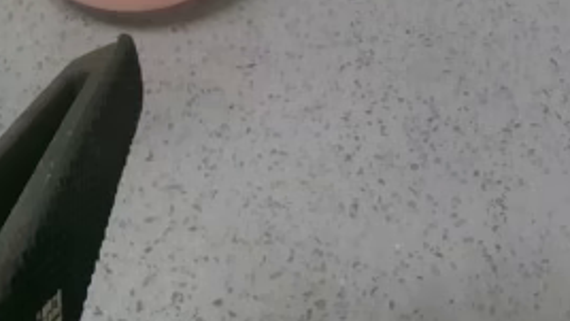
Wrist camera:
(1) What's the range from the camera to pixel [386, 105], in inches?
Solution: Around 13.6in
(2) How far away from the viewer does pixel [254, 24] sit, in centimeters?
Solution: Around 38.3cm
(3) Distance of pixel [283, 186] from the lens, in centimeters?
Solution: Around 31.6cm
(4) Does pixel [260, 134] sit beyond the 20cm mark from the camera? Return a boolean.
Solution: True
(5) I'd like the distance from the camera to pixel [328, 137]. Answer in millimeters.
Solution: Around 333mm
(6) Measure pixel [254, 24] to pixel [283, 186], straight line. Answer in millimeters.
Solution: Around 111mm
